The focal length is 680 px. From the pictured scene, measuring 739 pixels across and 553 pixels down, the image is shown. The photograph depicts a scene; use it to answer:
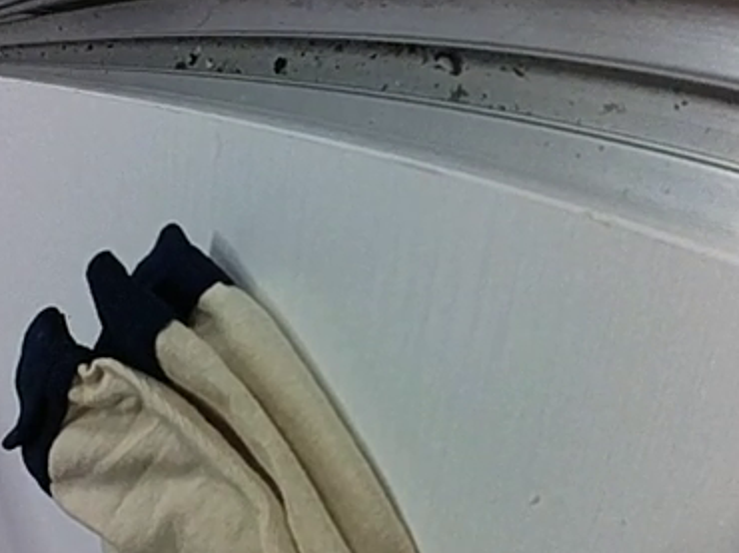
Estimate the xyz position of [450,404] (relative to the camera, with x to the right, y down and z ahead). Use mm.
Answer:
(10, 15, 80)

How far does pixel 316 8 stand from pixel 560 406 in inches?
3.05

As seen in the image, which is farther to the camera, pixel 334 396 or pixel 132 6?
pixel 132 6

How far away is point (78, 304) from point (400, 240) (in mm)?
122

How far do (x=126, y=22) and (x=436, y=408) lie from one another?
138 millimetres

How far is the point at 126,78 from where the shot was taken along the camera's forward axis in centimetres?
15.4

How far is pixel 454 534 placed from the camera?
82mm

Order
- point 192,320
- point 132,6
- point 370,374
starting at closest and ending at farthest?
point 370,374 < point 192,320 < point 132,6

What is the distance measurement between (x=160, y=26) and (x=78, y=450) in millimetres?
99

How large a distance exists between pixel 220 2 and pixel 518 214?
0.301ft

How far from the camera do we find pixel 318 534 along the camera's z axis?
91 mm

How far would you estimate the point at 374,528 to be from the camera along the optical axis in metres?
0.09

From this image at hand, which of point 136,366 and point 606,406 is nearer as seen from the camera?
point 606,406

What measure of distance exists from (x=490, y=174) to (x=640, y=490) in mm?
37

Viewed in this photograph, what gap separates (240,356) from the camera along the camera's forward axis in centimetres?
10.3

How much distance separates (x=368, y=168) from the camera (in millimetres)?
85

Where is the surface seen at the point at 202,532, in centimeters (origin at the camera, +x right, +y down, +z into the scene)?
(-2.7, 4.1, 10.2)

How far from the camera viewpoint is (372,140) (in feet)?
0.28

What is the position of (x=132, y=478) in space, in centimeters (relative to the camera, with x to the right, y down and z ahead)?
(-4.1, 3.4, 10.8)

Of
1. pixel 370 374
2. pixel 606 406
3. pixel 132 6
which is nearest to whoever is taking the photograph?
pixel 606 406

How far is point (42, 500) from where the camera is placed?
0.25m

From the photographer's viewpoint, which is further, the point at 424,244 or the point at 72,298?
the point at 72,298

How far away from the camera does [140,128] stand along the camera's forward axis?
13.1 cm
